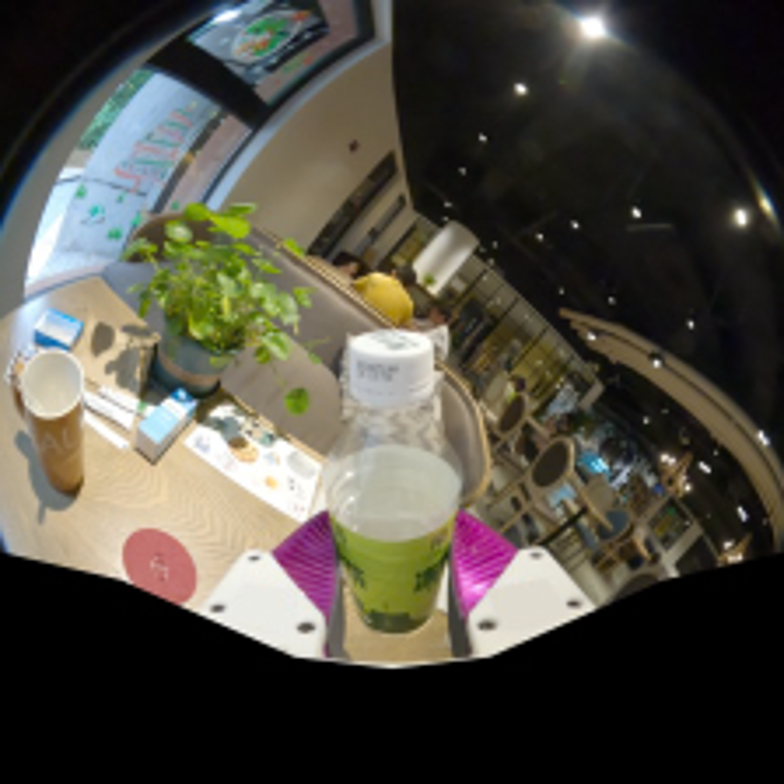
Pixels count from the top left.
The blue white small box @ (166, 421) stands 4.1 centimetres high.
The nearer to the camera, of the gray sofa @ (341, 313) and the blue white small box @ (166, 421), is the blue white small box.
